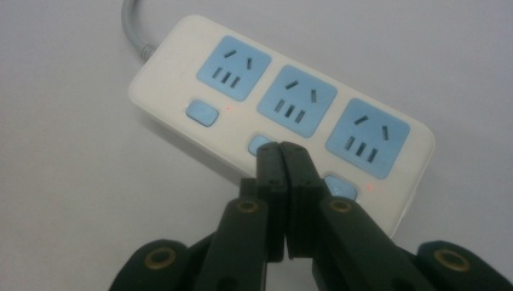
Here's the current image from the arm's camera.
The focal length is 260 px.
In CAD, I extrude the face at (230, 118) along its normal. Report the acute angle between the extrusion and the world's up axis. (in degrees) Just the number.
1
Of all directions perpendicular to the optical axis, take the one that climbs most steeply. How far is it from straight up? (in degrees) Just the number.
74
